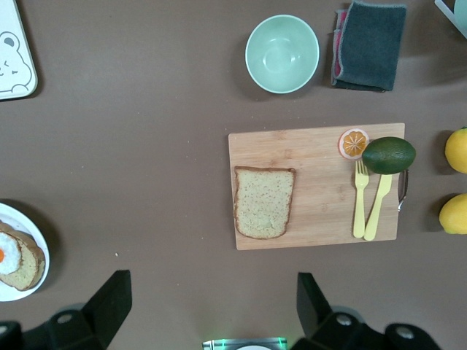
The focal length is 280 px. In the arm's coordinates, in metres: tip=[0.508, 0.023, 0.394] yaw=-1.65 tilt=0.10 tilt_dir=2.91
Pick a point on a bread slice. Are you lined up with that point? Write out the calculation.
Bread slice: pixel (263, 193)
Spot straight below the gripper: (230, 165)
Error right in the image: about 0.064 m
Error up in the image: about -0.058 m
Image right, in the arm's axes = (cos(yaw), sin(yaw)) = (cos(-1.65), sin(-1.65)) = (-0.079, -0.997)
Image up, in the arm's axes = (-sin(yaw), cos(yaw)) = (0.997, -0.079)
Move = error right * image right + error up * image up = 0.064 * (-0.079, -0.997) + (-0.058) * (0.997, -0.079) = (-0.063, -0.059) m
Target = tip + move = (0.508, 0.023) + (-0.063, -0.059) = (0.445, -0.036) m
Distance to move = sqrt((-0.063)^2 + (-0.059)^2) = 0.086 m
Lined up (within 0.02 m)? 0.086 >= 0.02, so no
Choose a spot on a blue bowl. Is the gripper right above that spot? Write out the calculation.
Blue bowl: pixel (282, 47)
Spot straight below the gripper: (230, 165)
Error right in the image: about 0.094 m
Error up in the image: about 0.208 m
Image right, in the arm's axes = (cos(yaw), sin(yaw)) = (cos(-1.65), sin(-1.65)) = (-0.079, -0.997)
Image up, in the arm's axes = (-sin(yaw), cos(yaw)) = (0.997, -0.079)
Move = error right * image right + error up * image up = 0.094 * (-0.079, -0.997) + 0.208 * (0.997, -0.079) = (0.200, -0.110) m
Target = tip + move = (0.508, 0.023) + (0.200, -0.110) = (0.708, -0.087) m
Distance to move = sqrt(0.200^2 + (-0.110)^2) = 0.228 m
Lined up (within 0.02 m)? 0.228 >= 0.02, so no
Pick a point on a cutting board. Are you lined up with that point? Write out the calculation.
Cutting board: pixel (323, 203)
Spot straight below the gripper: (230, 165)
Error right in the image: about 0.183 m
Error up in the image: about -0.081 m
Image right, in the arm's axes = (cos(yaw), sin(yaw)) = (cos(-1.65), sin(-1.65)) = (-0.079, -0.997)
Image up, in the arm's axes = (-sin(yaw), cos(yaw)) = (0.997, -0.079)
Move = error right * image right + error up * image up = 0.183 * (-0.079, -0.997) + (-0.081) * (0.997, -0.079) = (-0.095, -0.176) m
Target = tip + move = (0.508, 0.023) + (-0.095, -0.176) = (0.413, -0.153) m
Distance to move = sqrt((-0.095)^2 + (-0.176)^2) = 0.200 m
Lined up (within 0.02 m)? 0.200 >= 0.02, so no
